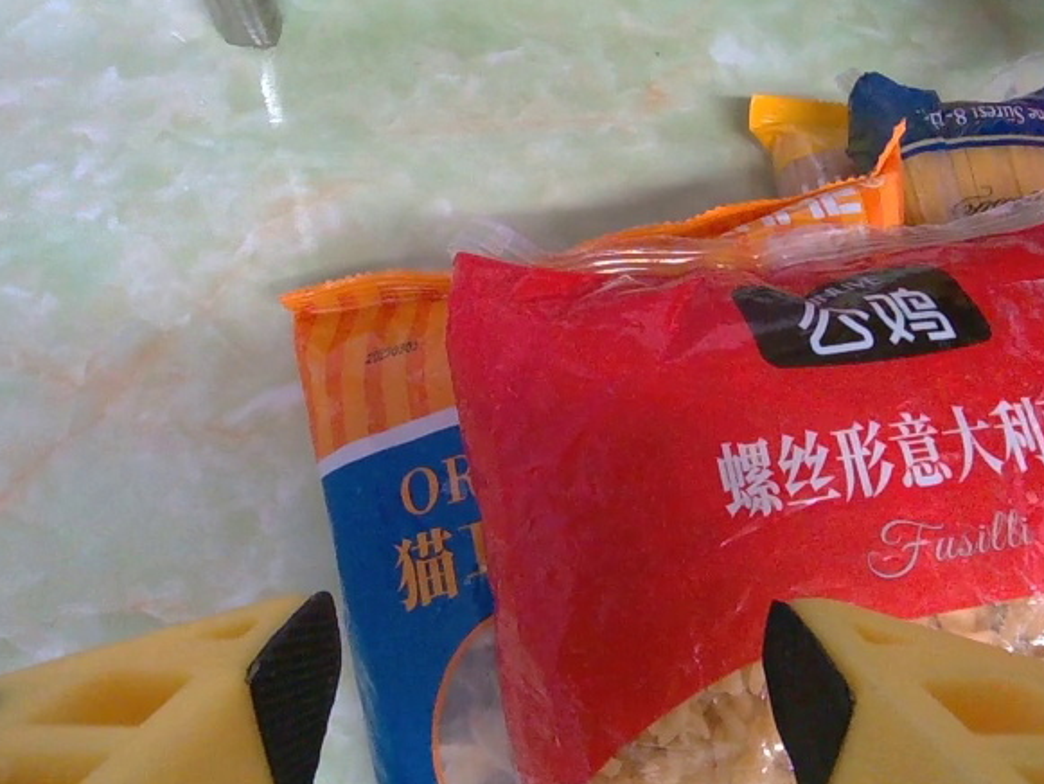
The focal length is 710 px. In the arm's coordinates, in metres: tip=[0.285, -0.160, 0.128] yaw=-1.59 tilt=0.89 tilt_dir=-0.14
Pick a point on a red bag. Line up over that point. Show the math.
Red bag: at (780, 477)
Where the gripper would land: (524, 601)
Gap right in the picture: about 0.043 m
Gap up in the picture: about 0.021 m
Picture right, in the arm's axes = (cos(yaw), sin(yaw)) = (cos(-1.59), sin(-1.59)) = (-0.019, -1.000)
Picture up, in the arm's axes = (-sin(yaw), cos(yaw)) = (1.000, -0.019)
Move = gap right * picture right + gap up * picture up = 0.043 * (-0.019, -1.000) + 0.021 * (1.000, -0.019) = (0.020, -0.043) m
Target = tip + move = (0.285, -0.160) + (0.020, -0.043) = (0.305, -0.203) m
Distance to move = sqrt(0.020^2 + (-0.043)^2) = 0.047 m
Already lined up (within 0.02 m)? 0.047 >= 0.02, so no
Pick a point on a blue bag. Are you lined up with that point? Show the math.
Blue bag: at (394, 513)
Where the gripper would land: (524, 601)
Gap right in the picture: about -0.027 m
Gap up in the picture: about 0.020 m
Picture right, in the arm's axes = (cos(yaw), sin(yaw)) = (cos(-1.59), sin(-1.59)) = (-0.019, -1.000)
Picture up, in the arm's axes = (-sin(yaw), cos(yaw)) = (1.000, -0.019)
Move = gap right * picture right + gap up * picture up = -0.027 * (-0.019, -1.000) + 0.020 * (1.000, -0.019) = (0.021, 0.027) m
Target = tip + move = (0.285, -0.160) + (0.021, 0.027) = (0.306, -0.133) m
Distance to move = sqrt(0.021^2 + 0.027^2) = 0.034 m
Lined up (within 0.02 m)? 0.034 >= 0.02, so no
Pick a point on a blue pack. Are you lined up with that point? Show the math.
Blue pack: at (978, 135)
Where the gripper would land: (524, 601)
Gap right in the picture: about 0.133 m
Gap up in the picture: about 0.135 m
Picture right, in the arm's axes = (cos(yaw), sin(yaw)) = (cos(-1.59), sin(-1.59)) = (-0.019, -1.000)
Picture up, in the arm's axes = (-sin(yaw), cos(yaw)) = (1.000, -0.019)
Move = gap right * picture right + gap up * picture up = 0.133 * (-0.019, -1.000) + 0.135 * (1.000, -0.019) = (0.132, -0.136) m
Target = tip + move = (0.285, -0.160) + (0.132, -0.136) = (0.417, -0.296) m
Distance to move = sqrt(0.132^2 + (-0.136)^2) = 0.190 m
Lined up (within 0.02 m)? 0.190 >= 0.02, so no
